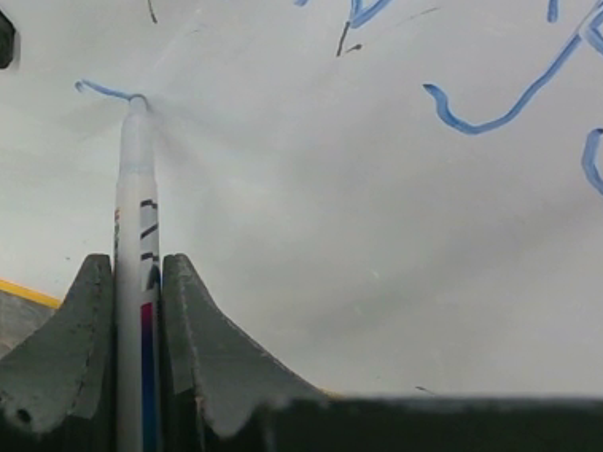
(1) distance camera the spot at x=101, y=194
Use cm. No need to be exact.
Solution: Roughly 21 cm from the viewpoint.
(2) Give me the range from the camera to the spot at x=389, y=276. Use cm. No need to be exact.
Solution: Roughly 23 cm from the viewpoint.
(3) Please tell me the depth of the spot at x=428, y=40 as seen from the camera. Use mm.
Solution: That's 156 mm.
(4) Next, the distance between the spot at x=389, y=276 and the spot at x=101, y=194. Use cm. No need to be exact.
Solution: 9 cm
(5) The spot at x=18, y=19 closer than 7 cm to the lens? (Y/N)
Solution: N
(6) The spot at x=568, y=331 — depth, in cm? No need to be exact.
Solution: 24 cm, roughly.
